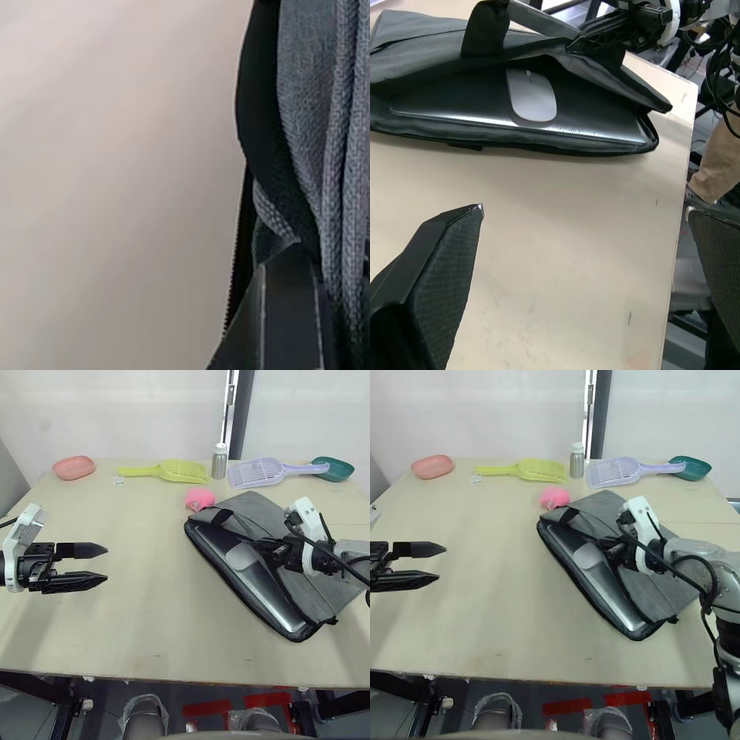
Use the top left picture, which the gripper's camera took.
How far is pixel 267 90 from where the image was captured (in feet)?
0.35

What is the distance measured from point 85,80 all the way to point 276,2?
184 mm

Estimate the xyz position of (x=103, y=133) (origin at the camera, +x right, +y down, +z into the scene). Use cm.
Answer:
(-3.2, -2.0, 27.6)

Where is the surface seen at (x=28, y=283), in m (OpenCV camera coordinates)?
(-0.055, 0.035, 0.245)

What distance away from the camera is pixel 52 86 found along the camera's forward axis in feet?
1.00

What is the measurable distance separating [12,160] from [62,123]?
0.03 m

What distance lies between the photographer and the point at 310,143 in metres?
0.10

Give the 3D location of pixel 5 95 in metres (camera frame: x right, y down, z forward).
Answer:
(-0.078, -0.039, 0.311)

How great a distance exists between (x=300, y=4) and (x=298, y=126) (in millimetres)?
31

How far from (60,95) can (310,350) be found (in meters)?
0.25

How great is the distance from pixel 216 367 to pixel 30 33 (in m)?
0.29

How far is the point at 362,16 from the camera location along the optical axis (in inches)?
3.84

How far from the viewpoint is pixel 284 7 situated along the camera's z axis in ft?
0.39

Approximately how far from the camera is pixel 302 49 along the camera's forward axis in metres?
0.11

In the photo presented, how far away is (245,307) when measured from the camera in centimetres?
7.6

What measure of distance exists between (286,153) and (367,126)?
13 mm

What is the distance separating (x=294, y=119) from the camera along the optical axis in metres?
0.10

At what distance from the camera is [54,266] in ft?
0.81
